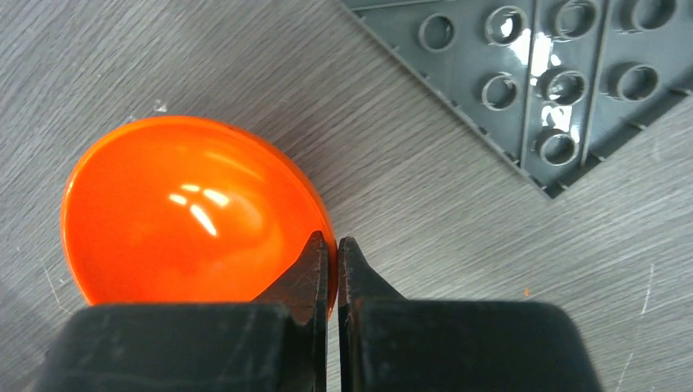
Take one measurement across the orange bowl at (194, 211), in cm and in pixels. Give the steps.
Real size ≈ 10.3 cm
Edge pixels: (61, 210), (325, 210)
Apparent size = 325 - 61 = 264 px
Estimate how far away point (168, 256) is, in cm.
16.1
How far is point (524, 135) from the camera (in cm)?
13.8
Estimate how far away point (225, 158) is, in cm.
14.5
